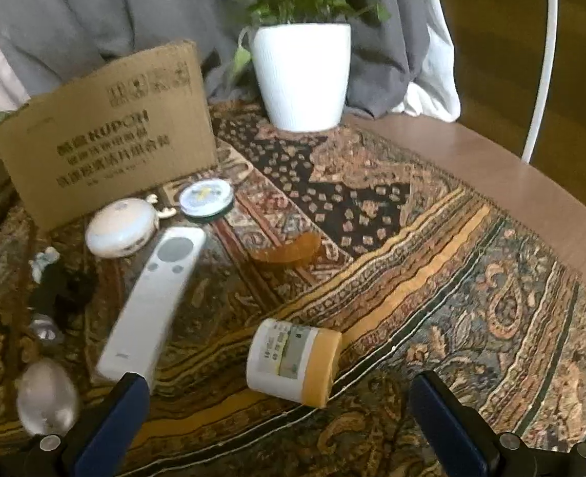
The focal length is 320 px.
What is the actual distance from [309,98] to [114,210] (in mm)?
280

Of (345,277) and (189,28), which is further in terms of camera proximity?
(189,28)

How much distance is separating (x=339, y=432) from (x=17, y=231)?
45.5 centimetres

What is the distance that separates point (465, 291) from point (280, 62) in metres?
0.329

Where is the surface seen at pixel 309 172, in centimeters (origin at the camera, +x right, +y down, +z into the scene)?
(1.8, -7.0, 33.3)

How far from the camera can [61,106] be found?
0.226 m

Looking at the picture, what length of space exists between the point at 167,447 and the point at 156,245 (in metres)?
0.174

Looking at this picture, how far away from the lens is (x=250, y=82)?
20.19 inches

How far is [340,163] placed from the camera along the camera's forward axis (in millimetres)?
347

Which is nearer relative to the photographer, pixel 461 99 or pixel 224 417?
pixel 224 417

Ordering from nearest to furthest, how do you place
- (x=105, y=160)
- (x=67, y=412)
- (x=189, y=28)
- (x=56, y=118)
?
(x=67, y=412) → (x=56, y=118) → (x=105, y=160) → (x=189, y=28)

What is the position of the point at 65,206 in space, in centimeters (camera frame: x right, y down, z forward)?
(-25.4, -4.5, 28.8)

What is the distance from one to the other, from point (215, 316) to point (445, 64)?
51.4 centimetres

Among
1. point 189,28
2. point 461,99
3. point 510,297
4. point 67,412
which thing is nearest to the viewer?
point 67,412

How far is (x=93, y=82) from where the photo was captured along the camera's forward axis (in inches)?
9.09

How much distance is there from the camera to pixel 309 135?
414 mm

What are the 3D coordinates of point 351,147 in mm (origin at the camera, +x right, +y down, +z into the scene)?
(73, -114, 375)

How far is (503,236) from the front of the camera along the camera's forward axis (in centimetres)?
24.9

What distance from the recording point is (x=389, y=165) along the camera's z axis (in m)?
0.340

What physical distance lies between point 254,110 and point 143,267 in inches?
13.69

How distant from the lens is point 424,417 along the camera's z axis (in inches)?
3.44

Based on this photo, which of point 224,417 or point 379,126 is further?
point 379,126

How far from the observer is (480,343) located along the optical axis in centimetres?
17.0
